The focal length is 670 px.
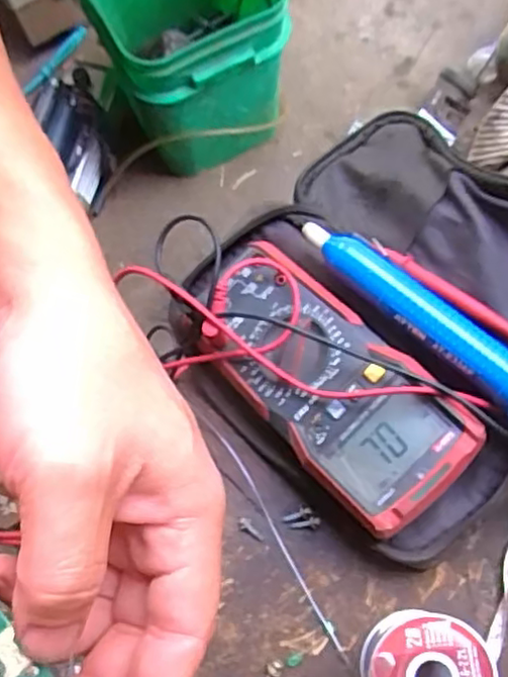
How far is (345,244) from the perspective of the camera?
406mm

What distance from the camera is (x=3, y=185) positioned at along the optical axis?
0.219m

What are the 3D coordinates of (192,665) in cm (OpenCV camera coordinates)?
(-1.9, 10.3, 19.9)

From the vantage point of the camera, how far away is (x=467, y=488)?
38.7 cm

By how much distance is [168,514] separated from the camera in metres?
0.201

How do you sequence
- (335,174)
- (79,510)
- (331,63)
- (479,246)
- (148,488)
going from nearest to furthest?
(79,510), (148,488), (479,246), (335,174), (331,63)

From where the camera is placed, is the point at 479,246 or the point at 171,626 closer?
the point at 171,626

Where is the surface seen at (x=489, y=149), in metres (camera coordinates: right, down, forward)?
(0.148, -0.115, 0.431)

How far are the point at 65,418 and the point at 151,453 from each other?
27 millimetres

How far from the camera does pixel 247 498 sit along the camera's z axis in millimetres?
414

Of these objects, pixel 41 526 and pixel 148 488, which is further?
pixel 148 488

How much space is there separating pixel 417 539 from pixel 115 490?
250 millimetres

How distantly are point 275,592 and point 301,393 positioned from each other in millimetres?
123

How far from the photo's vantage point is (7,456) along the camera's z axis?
179 mm

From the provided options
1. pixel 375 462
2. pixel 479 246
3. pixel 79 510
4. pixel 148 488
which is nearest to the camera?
pixel 79 510

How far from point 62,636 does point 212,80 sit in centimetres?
115.8

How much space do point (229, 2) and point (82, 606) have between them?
1392 mm

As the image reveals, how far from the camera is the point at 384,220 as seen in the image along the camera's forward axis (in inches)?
17.99

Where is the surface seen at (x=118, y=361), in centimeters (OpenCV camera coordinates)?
(-3.9, 0.8, 19.8)

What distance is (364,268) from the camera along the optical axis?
0.399 meters

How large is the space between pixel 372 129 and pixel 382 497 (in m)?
0.269

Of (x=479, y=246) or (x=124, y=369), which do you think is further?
(x=479, y=246)

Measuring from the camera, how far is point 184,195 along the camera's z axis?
1.501m
